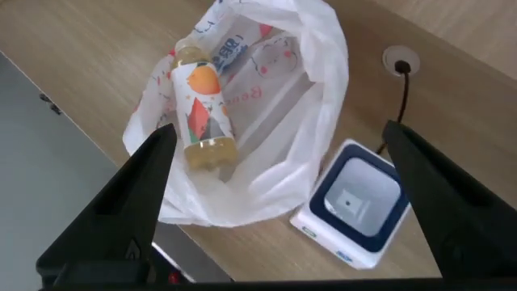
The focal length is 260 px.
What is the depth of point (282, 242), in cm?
31.9
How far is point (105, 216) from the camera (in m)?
0.073
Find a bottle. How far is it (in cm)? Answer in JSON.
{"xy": [205, 124], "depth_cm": 30.4}
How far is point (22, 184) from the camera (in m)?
1.062
